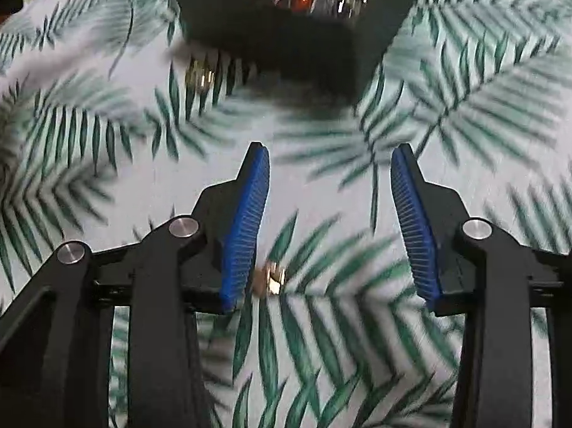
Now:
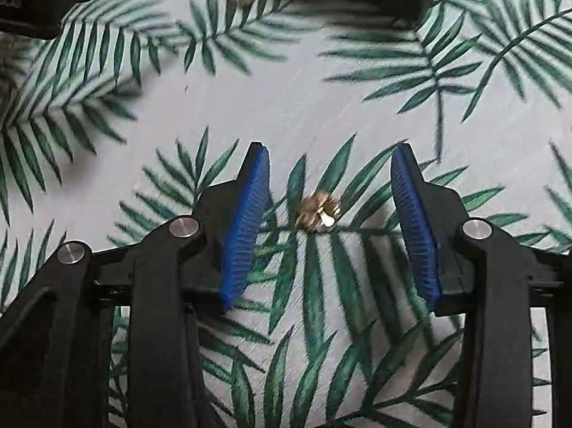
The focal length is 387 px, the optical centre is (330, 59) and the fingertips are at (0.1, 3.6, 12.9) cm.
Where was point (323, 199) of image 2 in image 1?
[271, 268]
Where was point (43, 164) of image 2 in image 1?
[39, 239]
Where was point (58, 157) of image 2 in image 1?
[51, 234]
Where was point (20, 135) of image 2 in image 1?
[17, 214]
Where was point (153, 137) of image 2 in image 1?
[129, 217]
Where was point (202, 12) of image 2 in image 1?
[165, 100]
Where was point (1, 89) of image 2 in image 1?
out of view
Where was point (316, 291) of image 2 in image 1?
[269, 345]
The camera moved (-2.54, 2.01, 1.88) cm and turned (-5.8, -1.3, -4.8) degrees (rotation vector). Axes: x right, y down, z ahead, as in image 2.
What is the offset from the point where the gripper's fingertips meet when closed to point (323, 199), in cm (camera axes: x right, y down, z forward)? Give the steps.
Match in image 1: (271, 268)
Lens distortion: too large to triangulate
Depth by eye ≈ 13.3 cm
Right of the camera ≈ -0.3 cm
Down from the camera ≈ 5.0 cm
From the fingertips = (right, down, depth) − fingertips = (-0.3, 5.0, 13.3) − (0.1, 3.6, 12.9) = (-0.4, 1.4, 0.4) cm
Between the fingers? maybe
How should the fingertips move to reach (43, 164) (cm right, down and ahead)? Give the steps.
Match in image 1: (39, 239)
Lens distortion: too large to triangulate
Depth by eye ≈ 14.6 cm
Right of the camera ≈ -14.1 cm
Down from the camera ≈ 5.2 cm
From the fingertips = (right, down, depth) − fingertips = (-14.1, 5.2, 14.6) − (0.1, 3.6, 12.9) = (-14.2, 1.6, 1.7) cm
Between the fingers? no
